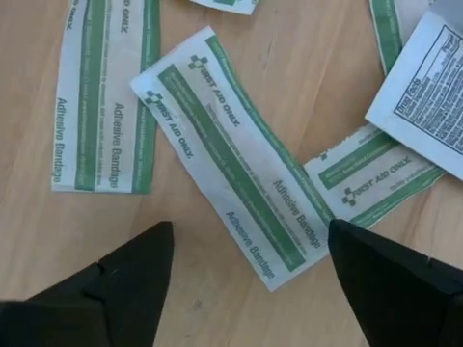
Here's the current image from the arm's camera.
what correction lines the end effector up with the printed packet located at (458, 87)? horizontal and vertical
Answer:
0.072 metres to the right / 0.048 metres up
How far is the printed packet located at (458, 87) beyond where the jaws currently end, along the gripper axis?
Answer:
0.014 metres
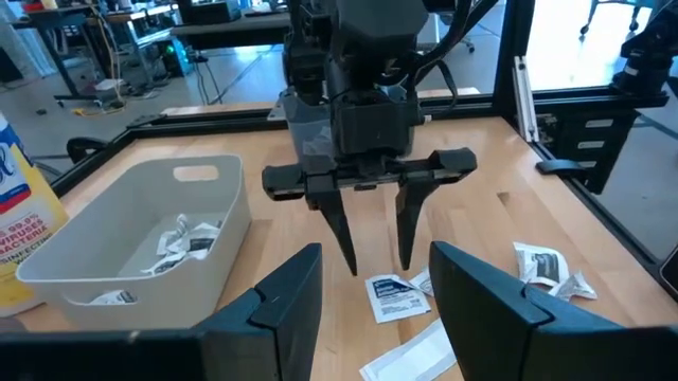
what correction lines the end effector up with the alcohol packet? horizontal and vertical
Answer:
0.040 metres to the right / 0.139 metres down
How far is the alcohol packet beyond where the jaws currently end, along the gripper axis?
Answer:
0.164 metres
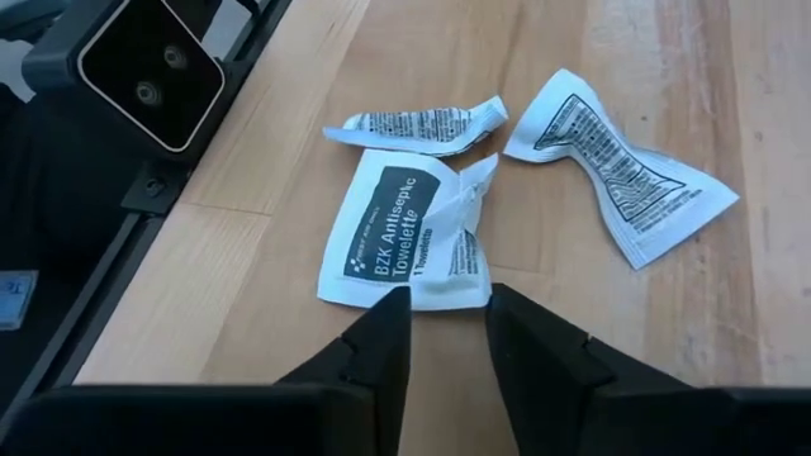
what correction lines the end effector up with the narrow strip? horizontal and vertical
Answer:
0.007 metres to the left / 0.040 metres up
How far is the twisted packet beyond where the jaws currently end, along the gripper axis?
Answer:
0.021 metres
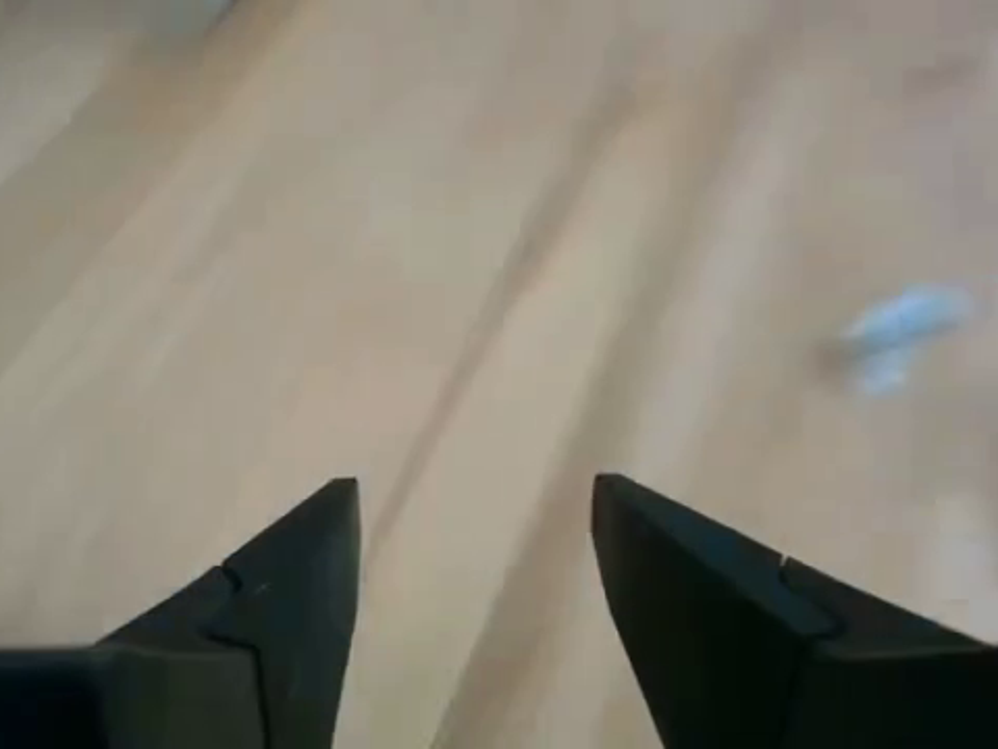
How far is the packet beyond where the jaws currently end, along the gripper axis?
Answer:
0.167 metres
